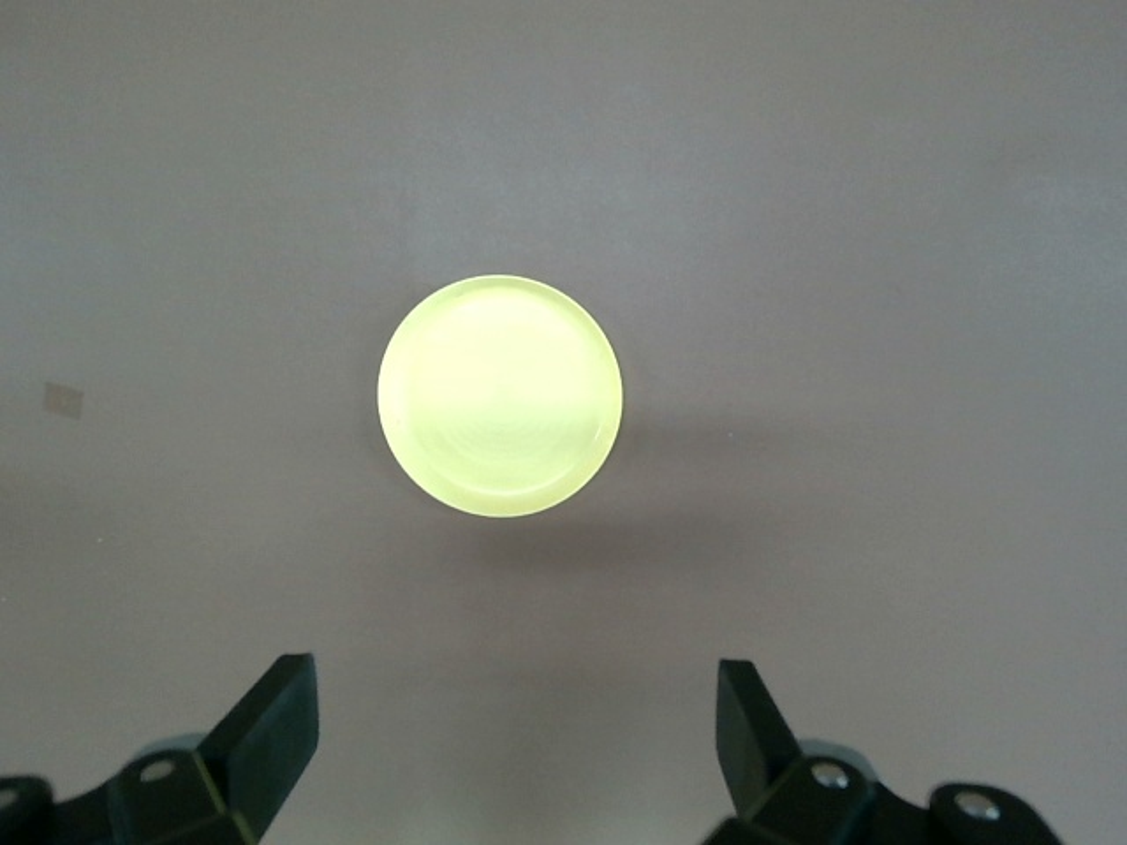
Q1. Width across the yellow plate seen at (499, 396), please. Answer in a sentence.
A1. I'd put it at 186 mm.

